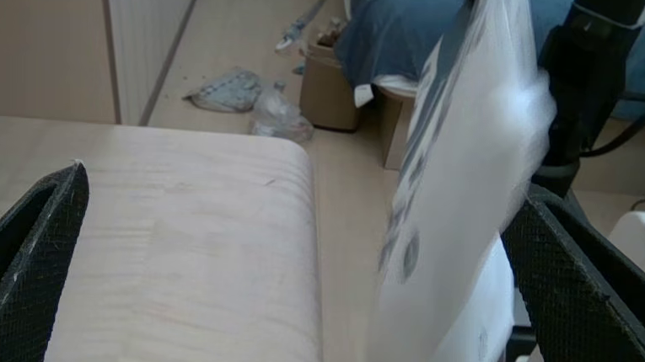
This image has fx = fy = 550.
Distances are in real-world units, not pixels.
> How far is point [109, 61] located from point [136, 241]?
176 mm.
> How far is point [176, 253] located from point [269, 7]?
2508 mm.
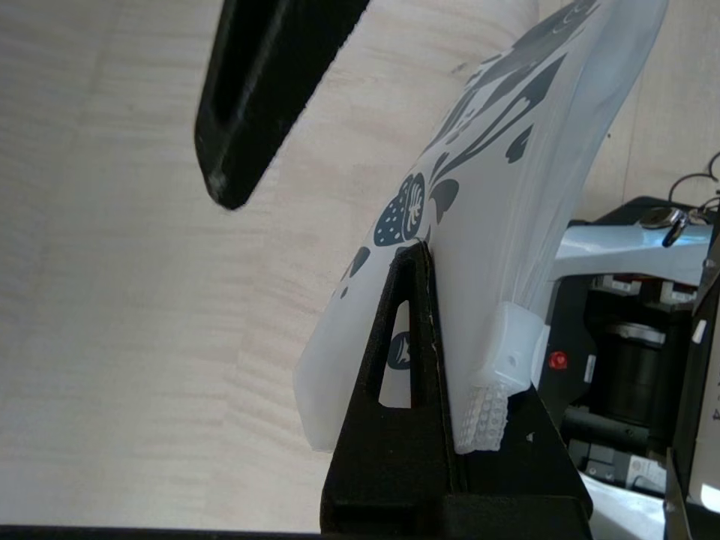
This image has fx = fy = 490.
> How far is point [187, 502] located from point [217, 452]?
30 mm.
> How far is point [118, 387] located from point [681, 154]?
1152 mm.
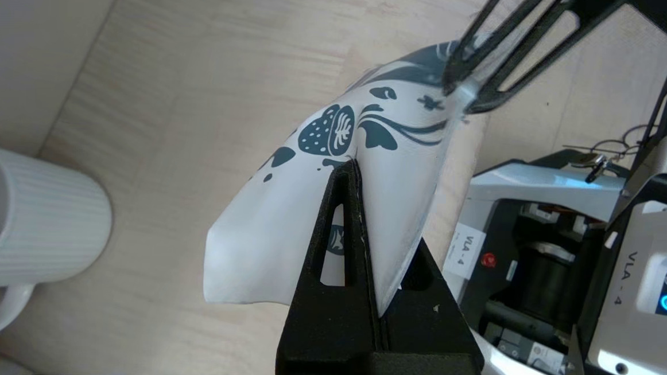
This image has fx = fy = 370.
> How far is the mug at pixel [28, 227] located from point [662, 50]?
1482 mm.
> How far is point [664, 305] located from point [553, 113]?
770 mm.
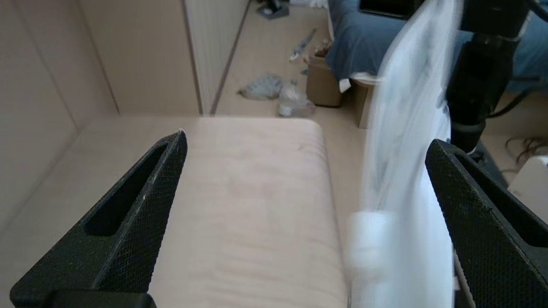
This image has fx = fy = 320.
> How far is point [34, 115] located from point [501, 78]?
700 mm.
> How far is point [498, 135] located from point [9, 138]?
2075 mm.
